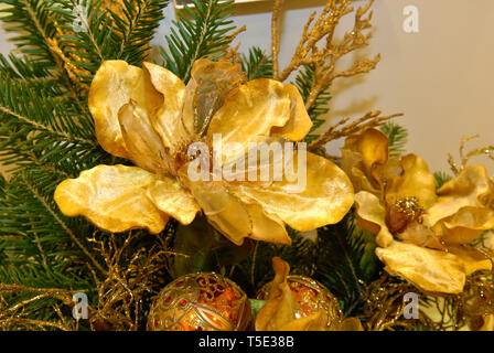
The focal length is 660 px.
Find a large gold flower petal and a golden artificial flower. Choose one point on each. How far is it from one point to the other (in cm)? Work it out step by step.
Large gold flower petal: pixel (305, 200), depth ≈ 53.6 cm
Golden artificial flower: pixel (163, 154), depth ≈ 52.5 cm
Difference in the image plane ≈ 11.9 cm
Depth difference = 53.6 − 52.5 = 1.1 cm
Total distance = √(difference in the image plane² + depth difference²) = √(11.9² + 1.1²) = 12.0 cm
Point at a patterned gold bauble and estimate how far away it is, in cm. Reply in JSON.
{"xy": [201, 306], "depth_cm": 50.1}
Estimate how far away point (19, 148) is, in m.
0.585
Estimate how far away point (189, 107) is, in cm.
54.7
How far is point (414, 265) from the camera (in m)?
0.538
